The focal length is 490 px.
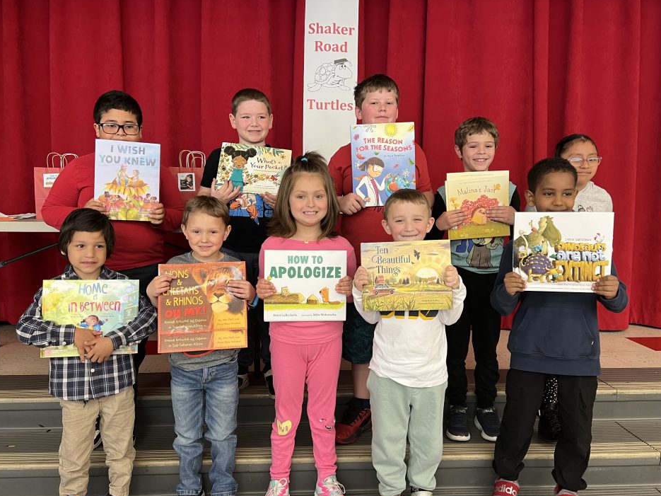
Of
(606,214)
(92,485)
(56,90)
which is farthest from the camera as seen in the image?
(56,90)

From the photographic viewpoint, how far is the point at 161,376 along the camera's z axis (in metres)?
2.84

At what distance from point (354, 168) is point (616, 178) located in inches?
105

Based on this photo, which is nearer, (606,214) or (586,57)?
(606,214)

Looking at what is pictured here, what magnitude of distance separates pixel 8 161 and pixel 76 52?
0.97 meters

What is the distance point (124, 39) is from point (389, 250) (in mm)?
3032

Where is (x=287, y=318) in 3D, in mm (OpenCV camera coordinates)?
(-173, 282, 1971)

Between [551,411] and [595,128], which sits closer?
[551,411]

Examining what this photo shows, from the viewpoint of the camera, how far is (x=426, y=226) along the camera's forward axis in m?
1.99

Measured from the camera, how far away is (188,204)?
2030 mm

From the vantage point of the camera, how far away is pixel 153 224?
2379 mm

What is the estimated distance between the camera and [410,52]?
373 cm

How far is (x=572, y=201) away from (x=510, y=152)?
1.96 metres

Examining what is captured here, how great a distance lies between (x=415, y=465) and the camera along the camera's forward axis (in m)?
1.97

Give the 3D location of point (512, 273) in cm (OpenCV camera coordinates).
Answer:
(71, 10, 189)

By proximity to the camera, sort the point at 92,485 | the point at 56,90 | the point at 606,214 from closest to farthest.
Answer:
the point at 606,214 → the point at 92,485 → the point at 56,90

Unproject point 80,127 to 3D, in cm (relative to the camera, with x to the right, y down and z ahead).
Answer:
(-188, -90, 370)

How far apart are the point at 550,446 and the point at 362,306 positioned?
122cm

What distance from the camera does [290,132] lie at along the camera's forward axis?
12.5 ft

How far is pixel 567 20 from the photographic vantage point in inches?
149

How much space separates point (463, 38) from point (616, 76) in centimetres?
127

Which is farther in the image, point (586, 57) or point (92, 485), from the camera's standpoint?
point (586, 57)

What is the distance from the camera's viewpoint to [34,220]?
129 inches
